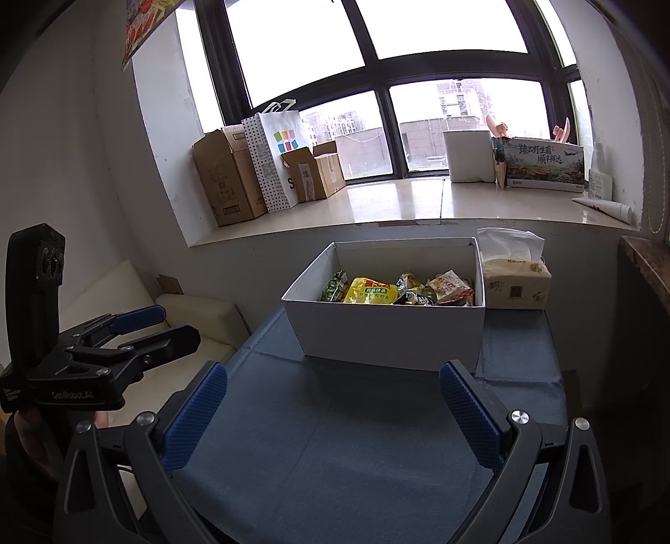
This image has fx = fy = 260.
What's the z-distance of the tissue pack located at (x=515, y=276) from the camera? Measure in cm. approximately 35 cm
depth check: the yellow bag located at (x=371, y=292) vs the white open box located at (x=390, y=331), which is farther the yellow bag
In this picture, how far from the camera is the blue-clothed table located at (x=335, y=452)? Measure in cm. approximately 28 cm
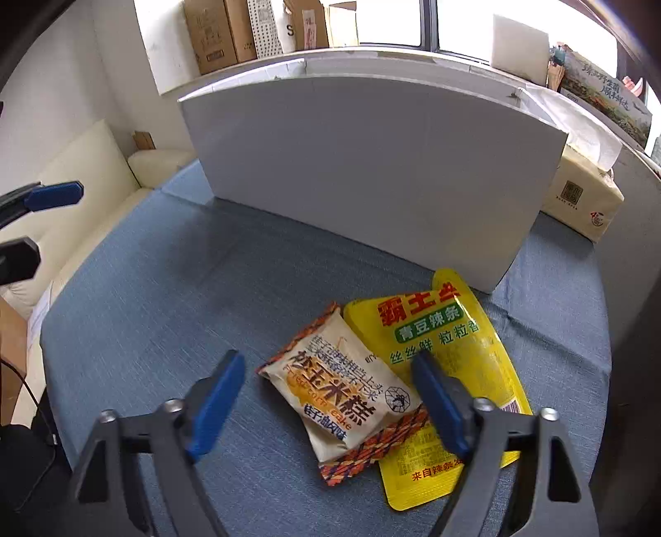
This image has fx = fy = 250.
What's the z-distance of pixel (x=162, y=388) from the camera? Measure in cm. approximately 13 cm
depth check: the rice-cake packet located at (x=339, y=396) vs pixel (x=214, y=93), which is farther pixel (x=214, y=93)
In this picture, how far from the camera is pixel (x=517, y=240)? Measure in cm. approximately 11 cm
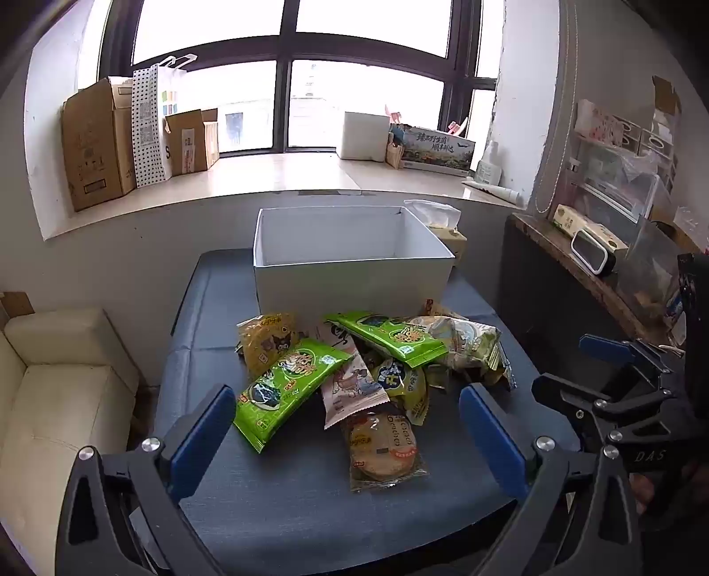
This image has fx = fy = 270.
What's the z-distance of the blue table located at (x=275, y=488) from the camera? Measure in cm. approximately 23 cm
depth check: the yellow cartoon packet located at (x=266, y=341) vs the open white box located at (x=350, y=284), which is farther the open white box
In this picture, how far from the camera is pixel (x=189, y=346)? Measure in cm. approximately 36 cm
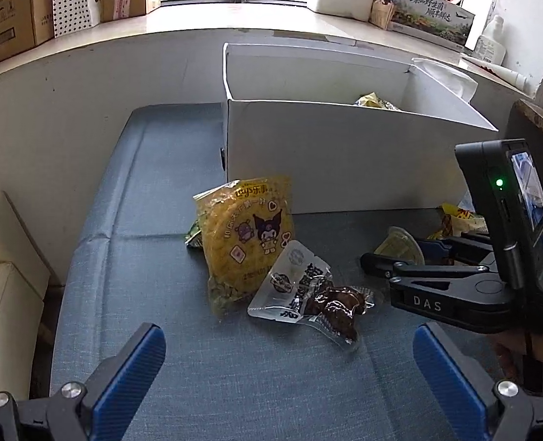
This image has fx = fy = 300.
What's the z-distance of the blue tabletop located at (x=248, y=412) from the camera? Measure in cm. approximately 17 cm
depth check: the white box located at (x=345, y=153) vs pixel (x=97, y=45), which is farther pixel (x=97, y=45)
In this picture, how far from the camera is pixel (x=168, y=123)? Measure in cm. approximately 42 cm
